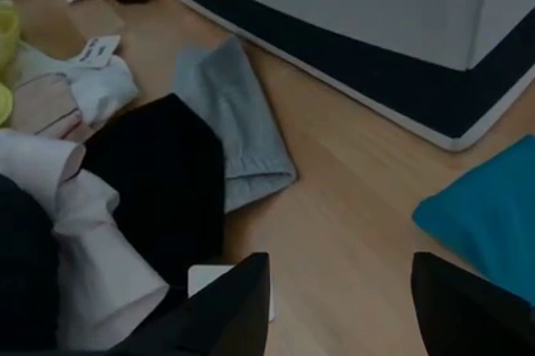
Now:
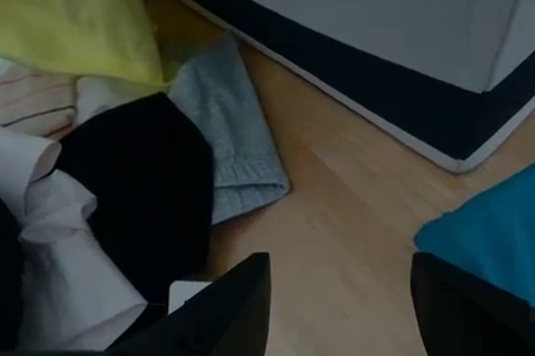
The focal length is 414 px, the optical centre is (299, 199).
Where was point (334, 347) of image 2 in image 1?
[342, 320]
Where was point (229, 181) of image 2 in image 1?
[239, 172]
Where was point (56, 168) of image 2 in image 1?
[82, 168]
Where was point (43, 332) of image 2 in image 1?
[79, 315]
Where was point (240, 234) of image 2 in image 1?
[252, 221]
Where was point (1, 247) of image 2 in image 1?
[38, 238]
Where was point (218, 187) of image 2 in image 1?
[229, 178]
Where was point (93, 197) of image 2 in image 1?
[116, 193]
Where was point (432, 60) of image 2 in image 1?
[415, 45]
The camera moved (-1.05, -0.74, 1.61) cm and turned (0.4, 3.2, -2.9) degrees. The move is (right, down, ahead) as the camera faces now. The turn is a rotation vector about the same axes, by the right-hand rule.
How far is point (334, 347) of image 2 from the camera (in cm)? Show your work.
Match in image 1: (342, 320)
Lens distortion: small
Corrected for the turn = (342, 320) rotated by (-0.4, -3.2, 2.9) degrees = (313, 324)
Disparity in y = 324 − 347 = -23 px
Pixels from centre = 324 − 199 = 125 px
Depth = (focal length × move down − pixels from centre × move ahead) / disparity = (414 × (-0.74) − 125 × 1.61) / (-23) = (-306.36 − 201.25) / (-23) = -507.61 / (-23) = 22.1 cm
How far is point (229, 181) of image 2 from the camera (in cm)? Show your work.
Match in image 1: (239, 172)
Lens distortion: small
Corrected for the turn = (239, 172) rotated by (-0.4, -3.2, 2.9) degrees = (217, 171)
Disparity in x = 217 − 229 = -12 px
Pixels from centre = 217 − 299 = -82 px
Depth = (focal length × move right − pixels from centre × move ahead) / disparity = (414 × (-1.05) − (-82) × 1.61) / (-12) = (-434.7 − (-132.02)) / (-12) = -302.68 / (-12) = 25.2 cm
